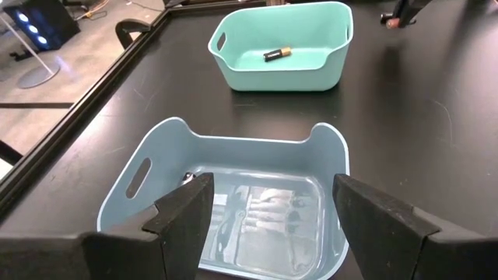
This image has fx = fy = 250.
**Question:** Determine the left-right offset of the blue bin located at x=233, y=210 from the fingertips.
[1] 3.1 cm to the left
[2] 3.1 cm to the right
**Answer:** [1] 3.1 cm to the left

**Question:** What distance is the blue bin located at x=233, y=210 from the camera at?
[1] 28.5 cm
[2] 18.4 cm
**Answer:** [1] 28.5 cm

**Question:** Q: Based on the wrist camera image, which vertical direction must the end effector shift to point directly at the blue bin located at x=233, y=210?
[1] down
[2] up
**Answer:** [1] down

